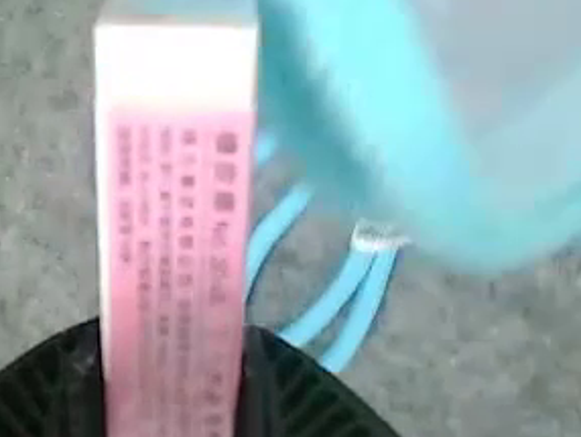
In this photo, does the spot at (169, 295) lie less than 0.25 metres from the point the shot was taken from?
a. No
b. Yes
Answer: b. Yes
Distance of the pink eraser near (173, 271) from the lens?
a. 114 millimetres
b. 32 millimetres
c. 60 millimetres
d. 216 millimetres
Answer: a. 114 millimetres
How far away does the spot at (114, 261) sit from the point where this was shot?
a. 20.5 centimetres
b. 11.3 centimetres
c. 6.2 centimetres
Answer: b. 11.3 centimetres
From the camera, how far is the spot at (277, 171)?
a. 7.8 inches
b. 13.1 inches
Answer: a. 7.8 inches
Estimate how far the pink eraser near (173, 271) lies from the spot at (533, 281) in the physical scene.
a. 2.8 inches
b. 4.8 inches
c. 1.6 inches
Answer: b. 4.8 inches
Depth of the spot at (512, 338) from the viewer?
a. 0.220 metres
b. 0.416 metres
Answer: a. 0.220 metres
